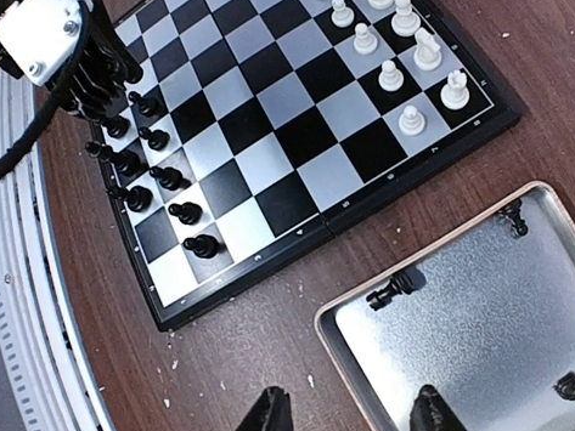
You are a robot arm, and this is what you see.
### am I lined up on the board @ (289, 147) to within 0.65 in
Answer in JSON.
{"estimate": false}

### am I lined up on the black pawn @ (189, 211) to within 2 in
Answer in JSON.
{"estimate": false}

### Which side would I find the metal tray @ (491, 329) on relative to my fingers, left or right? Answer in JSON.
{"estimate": "right"}

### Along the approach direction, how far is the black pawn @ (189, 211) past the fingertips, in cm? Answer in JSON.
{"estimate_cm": 16.9}

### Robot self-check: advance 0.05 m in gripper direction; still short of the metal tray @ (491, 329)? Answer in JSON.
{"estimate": true}

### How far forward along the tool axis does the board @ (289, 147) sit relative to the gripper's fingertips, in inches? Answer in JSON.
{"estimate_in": 7.4}

